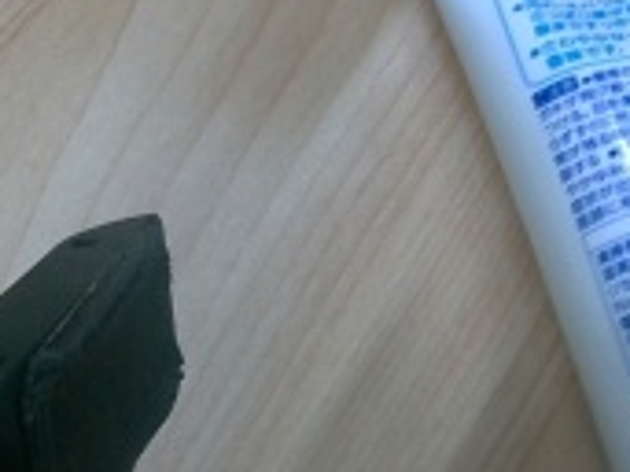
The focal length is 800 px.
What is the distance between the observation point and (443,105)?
0.15 meters

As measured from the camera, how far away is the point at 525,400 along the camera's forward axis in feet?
0.44

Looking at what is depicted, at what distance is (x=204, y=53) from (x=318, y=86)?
0.077 ft

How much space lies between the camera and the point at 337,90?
15.4cm

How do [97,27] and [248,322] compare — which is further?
[97,27]

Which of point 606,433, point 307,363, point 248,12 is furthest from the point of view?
point 248,12

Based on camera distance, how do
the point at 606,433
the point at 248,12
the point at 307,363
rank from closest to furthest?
1. the point at 606,433
2. the point at 307,363
3. the point at 248,12

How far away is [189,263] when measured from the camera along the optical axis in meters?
0.15

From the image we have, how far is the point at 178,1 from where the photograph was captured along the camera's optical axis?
0.16 m

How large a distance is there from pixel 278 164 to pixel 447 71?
3.7cm

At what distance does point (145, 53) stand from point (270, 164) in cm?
3.4

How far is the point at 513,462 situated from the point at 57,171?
0.10 m

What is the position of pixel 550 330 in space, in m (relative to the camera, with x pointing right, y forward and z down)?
(0.041, 0.136, 0.016)

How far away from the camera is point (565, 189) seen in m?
0.12

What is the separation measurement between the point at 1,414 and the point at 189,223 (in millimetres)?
82

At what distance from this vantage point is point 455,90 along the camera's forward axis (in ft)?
0.50

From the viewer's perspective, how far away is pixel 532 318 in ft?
0.45

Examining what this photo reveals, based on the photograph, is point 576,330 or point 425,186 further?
point 425,186

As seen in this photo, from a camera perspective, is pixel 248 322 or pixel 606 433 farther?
pixel 248 322

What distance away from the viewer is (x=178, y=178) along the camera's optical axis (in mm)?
153

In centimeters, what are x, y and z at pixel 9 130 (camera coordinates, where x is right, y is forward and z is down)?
(-5.8, 16.1, -2.0)

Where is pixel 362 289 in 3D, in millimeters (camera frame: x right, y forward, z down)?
(9, 142, 10)

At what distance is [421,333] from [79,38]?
8.9 centimetres
